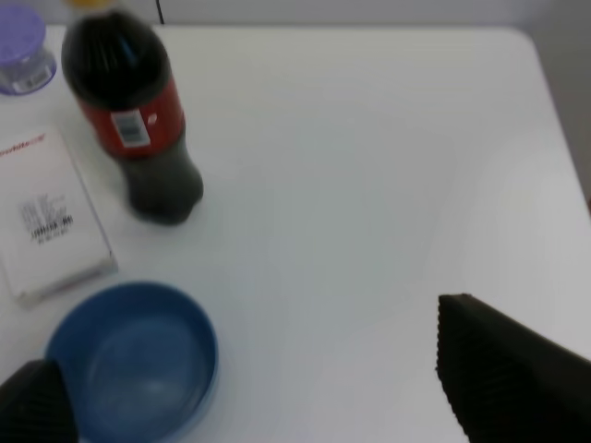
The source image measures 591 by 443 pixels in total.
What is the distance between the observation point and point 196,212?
498 mm

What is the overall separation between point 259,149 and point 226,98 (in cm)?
7.6

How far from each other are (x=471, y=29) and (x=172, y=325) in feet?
1.532

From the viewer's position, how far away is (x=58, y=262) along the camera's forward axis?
0.451m

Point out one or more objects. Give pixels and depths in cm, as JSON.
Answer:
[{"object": "bowl", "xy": [132, 360], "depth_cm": 42.1}]

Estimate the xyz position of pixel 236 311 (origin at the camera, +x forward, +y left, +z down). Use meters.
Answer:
(0.450, 0.046, 0.070)

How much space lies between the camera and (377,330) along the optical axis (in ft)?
1.458

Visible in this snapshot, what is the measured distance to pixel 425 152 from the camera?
543 mm

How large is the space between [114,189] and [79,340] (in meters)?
0.152

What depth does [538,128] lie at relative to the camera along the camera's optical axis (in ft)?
1.851

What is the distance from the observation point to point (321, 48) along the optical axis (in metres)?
0.612

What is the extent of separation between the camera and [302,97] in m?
0.575

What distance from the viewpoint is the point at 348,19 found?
61.1 cm

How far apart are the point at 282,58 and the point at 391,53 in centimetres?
12.0

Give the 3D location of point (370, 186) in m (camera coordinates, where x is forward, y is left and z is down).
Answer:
(0.520, -0.072, -0.036)
